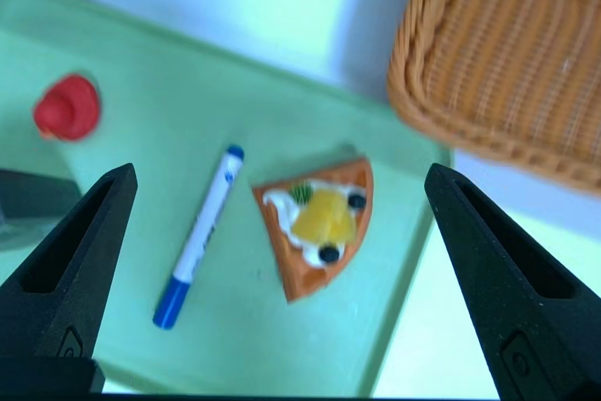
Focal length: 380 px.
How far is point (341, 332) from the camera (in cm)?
29.2
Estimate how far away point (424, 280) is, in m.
0.294
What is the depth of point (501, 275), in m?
0.080
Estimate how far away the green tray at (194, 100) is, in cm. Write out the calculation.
Physical span ≈ 27.0 cm
Edges: (115, 380), (230, 53)
Apparent span = √((230 − 115)² + (380 − 53)²) = 347 px
Depth = focal length × physical span ÷ apparent span = 380 × 27.0 ÷ 347 = 29.6 cm
